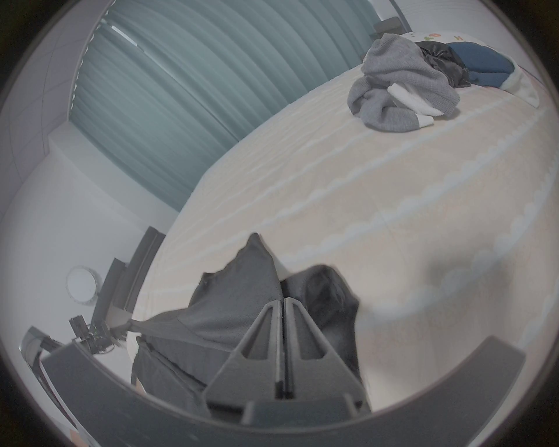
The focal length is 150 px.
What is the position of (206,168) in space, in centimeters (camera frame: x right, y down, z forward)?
(-87.0, -65.9, 165.1)

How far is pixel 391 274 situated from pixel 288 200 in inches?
6.65

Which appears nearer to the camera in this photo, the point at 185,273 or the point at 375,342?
the point at 375,342

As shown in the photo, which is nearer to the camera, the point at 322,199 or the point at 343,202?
the point at 343,202

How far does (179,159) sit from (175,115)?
532 millimetres

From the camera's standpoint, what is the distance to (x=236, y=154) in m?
0.77

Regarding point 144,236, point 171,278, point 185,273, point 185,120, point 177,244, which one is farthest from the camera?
point 144,236

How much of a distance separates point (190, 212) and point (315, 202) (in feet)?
2.21

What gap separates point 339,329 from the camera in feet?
0.29

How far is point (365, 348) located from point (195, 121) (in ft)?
5.89

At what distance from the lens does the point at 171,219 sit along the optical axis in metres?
2.07

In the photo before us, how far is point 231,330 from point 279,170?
0.29 meters

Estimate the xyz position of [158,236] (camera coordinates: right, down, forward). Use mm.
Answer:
(-1776, 186, 1853)

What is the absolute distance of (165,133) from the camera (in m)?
1.25

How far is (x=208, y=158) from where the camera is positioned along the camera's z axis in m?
1.54

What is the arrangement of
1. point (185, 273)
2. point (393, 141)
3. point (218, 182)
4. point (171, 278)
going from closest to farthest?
1. point (393, 141)
2. point (185, 273)
3. point (171, 278)
4. point (218, 182)

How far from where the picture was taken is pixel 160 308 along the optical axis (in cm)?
32.3

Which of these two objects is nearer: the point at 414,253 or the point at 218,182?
the point at 414,253

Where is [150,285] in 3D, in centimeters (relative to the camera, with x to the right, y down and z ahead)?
(-56.4, 27.1, 50.4)

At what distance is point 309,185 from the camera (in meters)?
0.22

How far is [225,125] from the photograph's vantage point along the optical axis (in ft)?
4.12

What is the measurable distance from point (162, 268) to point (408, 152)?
77.0 cm

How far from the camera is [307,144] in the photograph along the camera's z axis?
11.79 inches
